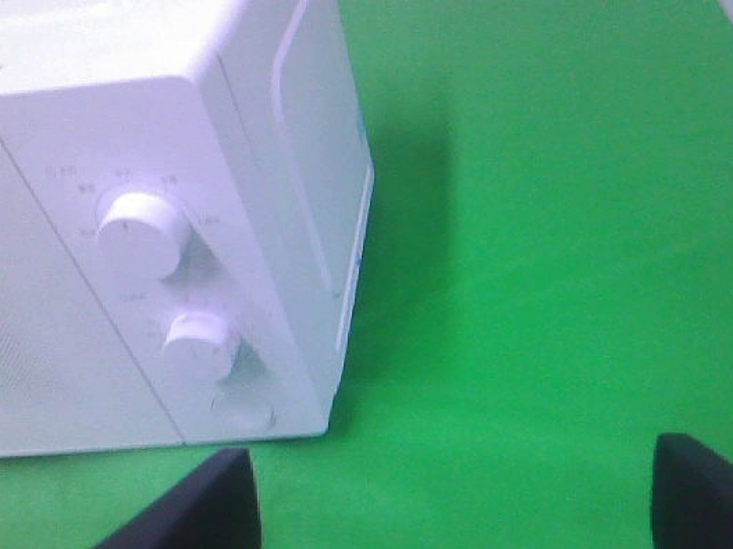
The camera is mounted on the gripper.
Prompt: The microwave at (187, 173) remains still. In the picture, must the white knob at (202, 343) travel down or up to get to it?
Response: Up

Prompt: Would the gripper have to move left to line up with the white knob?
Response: Yes

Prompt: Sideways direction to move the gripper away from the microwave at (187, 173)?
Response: Right

